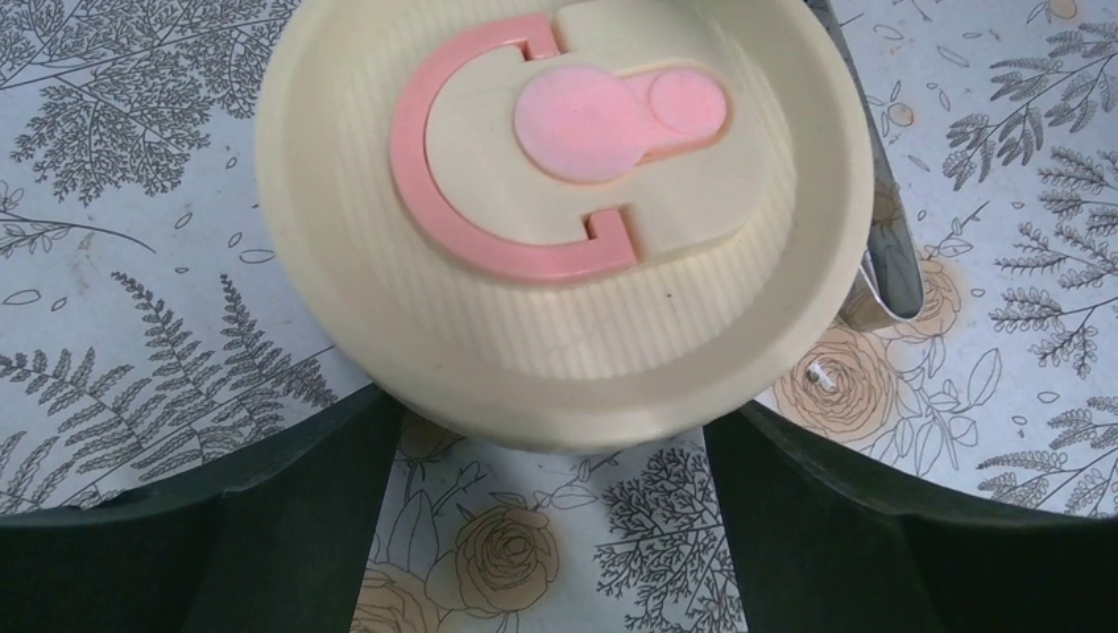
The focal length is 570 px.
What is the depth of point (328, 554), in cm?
10.4
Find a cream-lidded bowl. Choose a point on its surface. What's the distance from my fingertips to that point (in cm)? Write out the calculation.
Where the fingertips would meet: at (553, 394), depth ≈ 14.9 cm
Cream-lidded bowl: at (564, 177), depth ≈ 10.1 cm
Forward = object depth − fingertip depth = 10.1 − 14.9 = -4.8 cm
Right of the fingertips ≈ 0.3 cm
Down from the fingertips ≈ -4.5 cm
Straight-line distance = √(forward² + right² + down²) = √((-4.8)² + 0.3² + (-4.5)²) = 6.6 cm
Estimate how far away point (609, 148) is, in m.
0.103
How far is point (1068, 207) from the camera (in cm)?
18.9
